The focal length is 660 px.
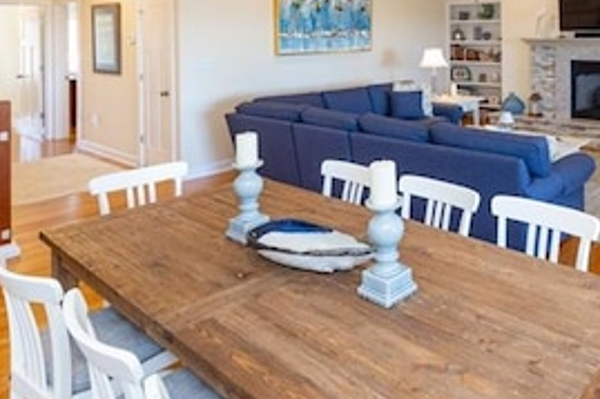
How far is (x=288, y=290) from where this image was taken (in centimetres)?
193

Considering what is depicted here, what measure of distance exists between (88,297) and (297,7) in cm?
476

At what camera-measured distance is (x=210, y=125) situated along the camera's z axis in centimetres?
717

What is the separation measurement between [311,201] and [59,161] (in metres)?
6.09

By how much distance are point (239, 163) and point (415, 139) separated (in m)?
2.24

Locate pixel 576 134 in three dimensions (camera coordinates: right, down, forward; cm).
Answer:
(351, -82, 790)

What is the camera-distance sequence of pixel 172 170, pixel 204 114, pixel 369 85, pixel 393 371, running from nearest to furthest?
1. pixel 393 371
2. pixel 172 170
3. pixel 204 114
4. pixel 369 85

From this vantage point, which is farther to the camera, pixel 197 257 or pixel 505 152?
pixel 505 152

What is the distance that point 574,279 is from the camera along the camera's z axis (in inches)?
71.8

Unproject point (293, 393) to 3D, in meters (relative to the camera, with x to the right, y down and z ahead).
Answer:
(0.00, 0.40, 1.42)

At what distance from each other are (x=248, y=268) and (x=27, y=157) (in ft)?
23.8

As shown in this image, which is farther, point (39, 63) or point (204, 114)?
point (39, 63)

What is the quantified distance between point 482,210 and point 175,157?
3.97 m

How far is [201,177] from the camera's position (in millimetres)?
7226

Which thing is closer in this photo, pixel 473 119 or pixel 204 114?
pixel 204 114

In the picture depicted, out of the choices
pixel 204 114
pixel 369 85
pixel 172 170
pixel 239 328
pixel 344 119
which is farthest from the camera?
pixel 369 85

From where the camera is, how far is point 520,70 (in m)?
8.51

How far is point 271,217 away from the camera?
2.61 metres

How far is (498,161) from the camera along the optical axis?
384 centimetres

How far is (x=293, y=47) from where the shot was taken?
772 cm

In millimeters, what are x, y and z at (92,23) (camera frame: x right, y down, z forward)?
(-2389, -2117, 8460)

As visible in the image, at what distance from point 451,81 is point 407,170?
19.3 ft

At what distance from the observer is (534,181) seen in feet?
12.6
